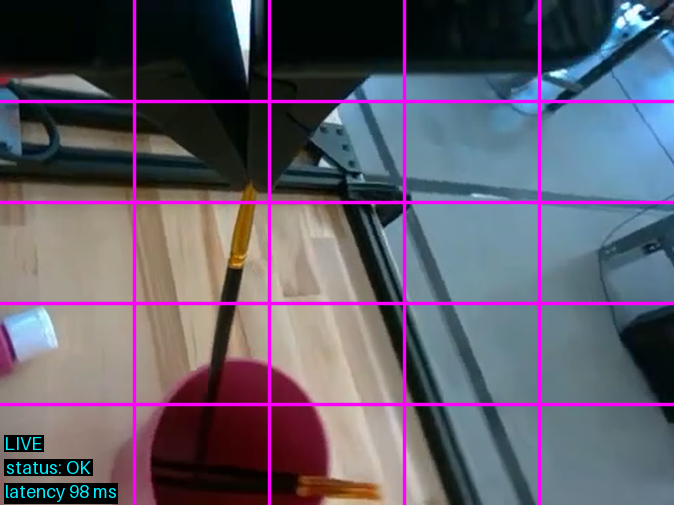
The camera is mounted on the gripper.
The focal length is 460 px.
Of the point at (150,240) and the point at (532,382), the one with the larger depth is the point at (532,382).
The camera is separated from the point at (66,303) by 1ft.
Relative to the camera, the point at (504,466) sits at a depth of 5ft.
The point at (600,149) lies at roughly 11ft from the camera.
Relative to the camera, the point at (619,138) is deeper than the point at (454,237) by 5ft.
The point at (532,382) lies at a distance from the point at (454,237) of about 2ft.
